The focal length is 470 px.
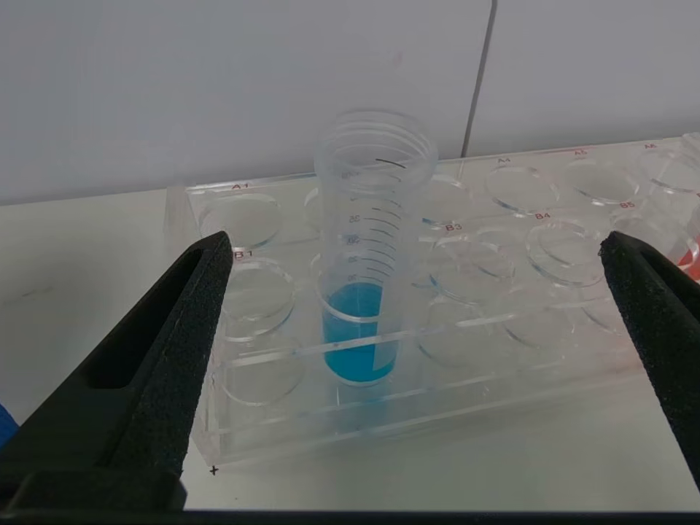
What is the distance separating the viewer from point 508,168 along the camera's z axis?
21.9 cm

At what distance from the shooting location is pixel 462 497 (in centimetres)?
18.3

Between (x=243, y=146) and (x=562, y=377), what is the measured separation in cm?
21.6

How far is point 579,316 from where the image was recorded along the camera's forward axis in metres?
0.222

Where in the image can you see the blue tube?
[360, 321]

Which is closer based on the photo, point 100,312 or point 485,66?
point 100,312

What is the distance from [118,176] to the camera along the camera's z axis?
0.282m

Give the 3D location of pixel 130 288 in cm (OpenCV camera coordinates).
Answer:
(-11.6, 1.4, 25.6)

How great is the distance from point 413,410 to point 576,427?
2.84 inches

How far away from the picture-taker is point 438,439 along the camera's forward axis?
200 millimetres

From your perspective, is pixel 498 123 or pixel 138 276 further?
pixel 498 123

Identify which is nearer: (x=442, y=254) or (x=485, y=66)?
(x=442, y=254)

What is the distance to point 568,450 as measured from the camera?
7.68 inches

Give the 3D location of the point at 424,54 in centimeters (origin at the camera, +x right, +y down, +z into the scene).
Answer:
(4.2, -11.8, 26.3)

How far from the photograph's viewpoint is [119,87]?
24.6 centimetres

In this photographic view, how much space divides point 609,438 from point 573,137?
0.220 metres

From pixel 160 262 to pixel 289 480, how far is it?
0.462 feet

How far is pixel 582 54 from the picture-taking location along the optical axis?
284mm
